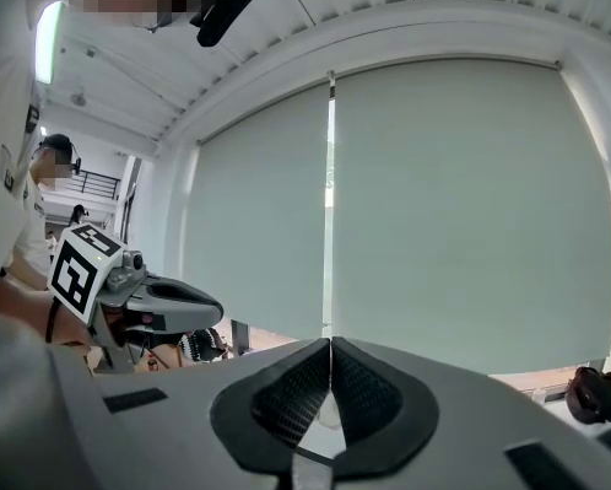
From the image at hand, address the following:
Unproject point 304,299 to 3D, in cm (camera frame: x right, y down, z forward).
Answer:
(-0.7, 31.5, 106.3)

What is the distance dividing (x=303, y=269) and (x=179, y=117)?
2459 mm

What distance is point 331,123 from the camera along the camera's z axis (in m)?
1.06

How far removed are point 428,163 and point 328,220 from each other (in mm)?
611

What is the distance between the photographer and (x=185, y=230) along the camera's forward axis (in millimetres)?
1925

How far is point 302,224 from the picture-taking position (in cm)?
111.0

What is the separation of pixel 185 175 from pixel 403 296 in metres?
2.42

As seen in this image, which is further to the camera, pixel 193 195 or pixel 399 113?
pixel 193 195

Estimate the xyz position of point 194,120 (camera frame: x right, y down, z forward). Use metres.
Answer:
(-1.279, -1.360, 1.726)

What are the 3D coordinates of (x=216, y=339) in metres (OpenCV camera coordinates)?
(-0.639, 0.658, 1.191)

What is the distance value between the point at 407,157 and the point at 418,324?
841 mm

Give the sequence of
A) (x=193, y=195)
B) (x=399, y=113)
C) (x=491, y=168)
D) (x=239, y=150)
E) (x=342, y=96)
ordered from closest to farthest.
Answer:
(x=491, y=168)
(x=399, y=113)
(x=342, y=96)
(x=239, y=150)
(x=193, y=195)

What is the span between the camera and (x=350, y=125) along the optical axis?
0.99 metres

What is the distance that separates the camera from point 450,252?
0.69 m

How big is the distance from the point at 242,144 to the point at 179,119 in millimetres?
1211

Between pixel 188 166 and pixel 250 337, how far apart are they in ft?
6.47

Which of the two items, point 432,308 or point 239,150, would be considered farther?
point 239,150

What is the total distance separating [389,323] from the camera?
31.96 inches

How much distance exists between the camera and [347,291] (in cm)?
93.9

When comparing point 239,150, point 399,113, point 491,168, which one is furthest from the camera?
point 239,150

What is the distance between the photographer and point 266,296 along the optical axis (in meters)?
1.22

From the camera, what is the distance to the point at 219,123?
1.71 m

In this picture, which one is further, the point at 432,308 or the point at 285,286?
the point at 285,286
